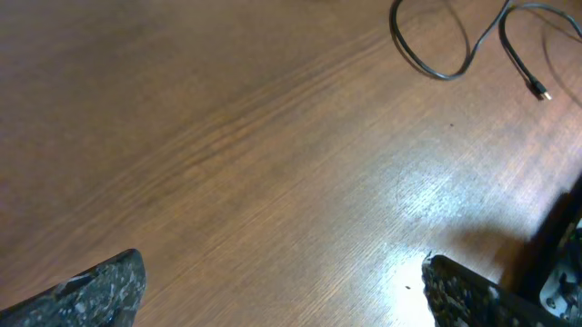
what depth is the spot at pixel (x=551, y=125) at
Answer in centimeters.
43.4 cm
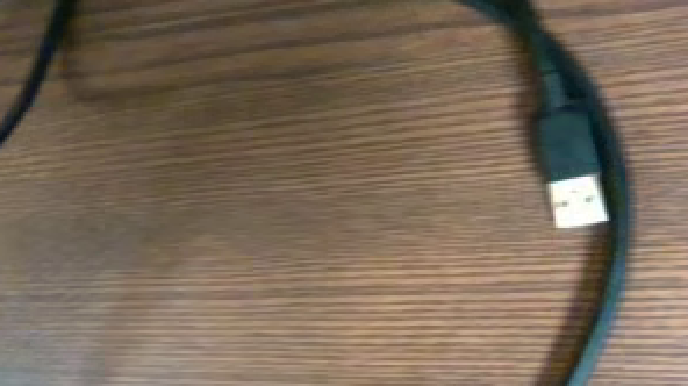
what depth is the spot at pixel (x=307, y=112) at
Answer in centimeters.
23.5 cm
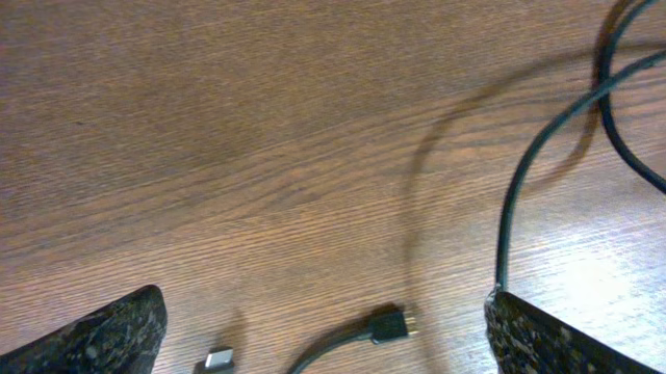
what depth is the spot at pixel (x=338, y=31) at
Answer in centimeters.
20.4 cm
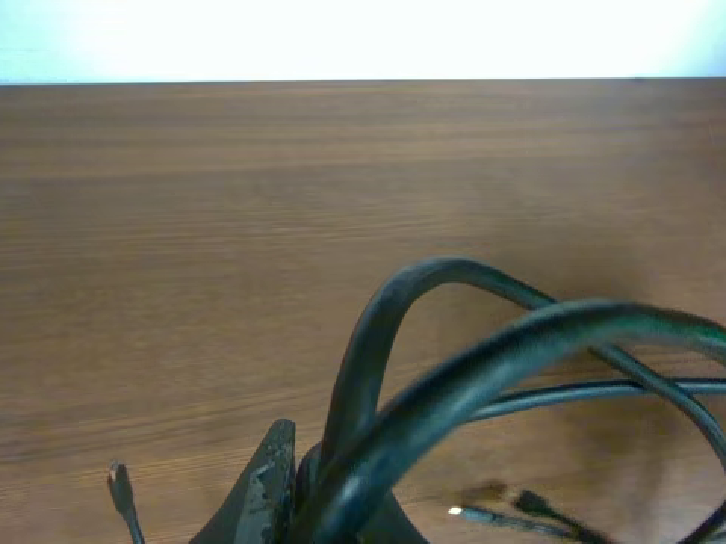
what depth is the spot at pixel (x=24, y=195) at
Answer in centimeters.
43.0 cm
